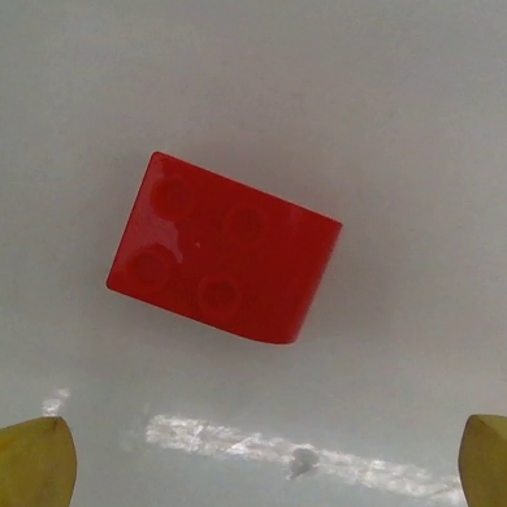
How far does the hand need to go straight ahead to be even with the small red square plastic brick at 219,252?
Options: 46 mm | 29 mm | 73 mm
29 mm
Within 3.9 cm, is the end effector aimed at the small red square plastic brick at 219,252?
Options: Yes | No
Yes
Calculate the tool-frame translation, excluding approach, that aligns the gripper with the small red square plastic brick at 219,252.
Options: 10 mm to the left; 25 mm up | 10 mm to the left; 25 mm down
10 mm to the left; 25 mm up
